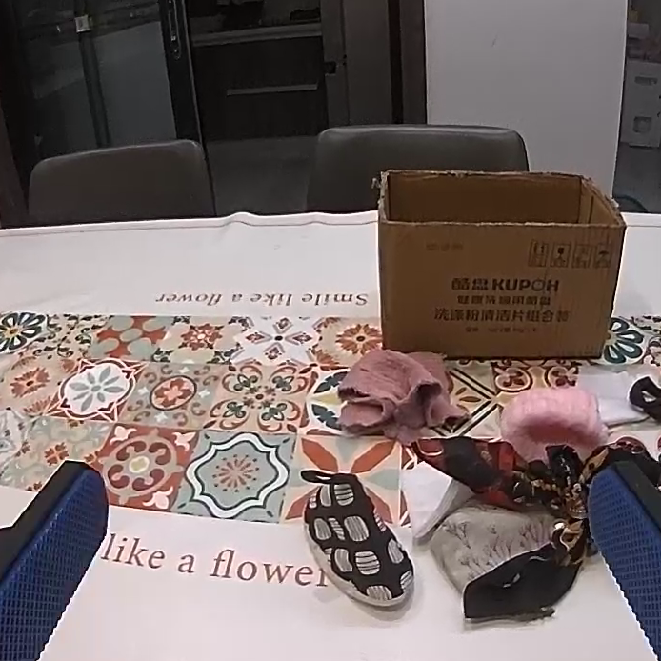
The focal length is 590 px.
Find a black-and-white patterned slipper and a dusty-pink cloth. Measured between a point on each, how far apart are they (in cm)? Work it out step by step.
Black-and-white patterned slipper: pixel (359, 538), depth ≈ 34.6 cm
Dusty-pink cloth: pixel (398, 390), depth ≈ 50.5 cm
Gap across the image ≈ 7.9 cm
Depth gap = 50.5 - 34.6 = 15.9 cm
Straight-line distance = sqrt(gap across the image^2 + depth gap^2) = sqrt(7.9^2 + 15.9^2) = 17.8 cm
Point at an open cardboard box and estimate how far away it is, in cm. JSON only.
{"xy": [498, 262], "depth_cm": 51.6}
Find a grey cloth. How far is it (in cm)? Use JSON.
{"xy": [472, 538], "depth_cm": 37.7}
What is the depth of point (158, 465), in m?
0.48
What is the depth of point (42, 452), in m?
0.49
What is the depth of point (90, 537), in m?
0.10
